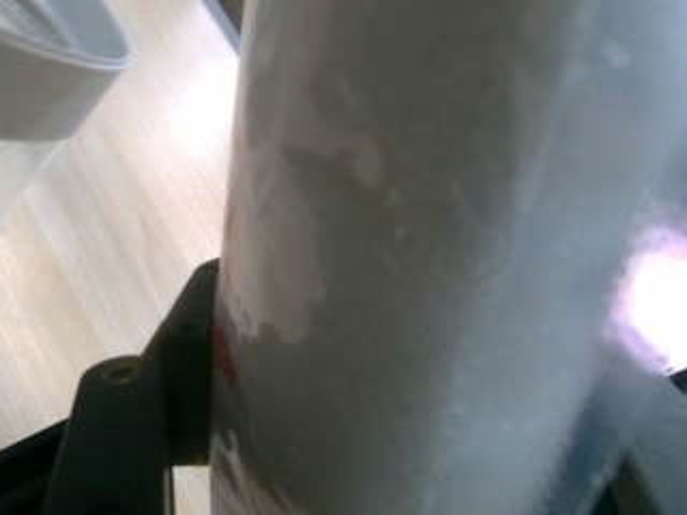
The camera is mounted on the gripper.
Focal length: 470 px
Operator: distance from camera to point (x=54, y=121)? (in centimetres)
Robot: Estimated at 14.5 centimetres.
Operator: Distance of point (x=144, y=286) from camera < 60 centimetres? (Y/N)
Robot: Y
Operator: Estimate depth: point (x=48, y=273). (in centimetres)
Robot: I'd say 20.1 centimetres.
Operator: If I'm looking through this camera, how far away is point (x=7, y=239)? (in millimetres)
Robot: 195 millimetres, roughly.
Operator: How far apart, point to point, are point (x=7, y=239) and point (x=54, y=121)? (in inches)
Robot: 3.3 inches
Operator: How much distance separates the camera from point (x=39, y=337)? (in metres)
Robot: 0.181 metres.
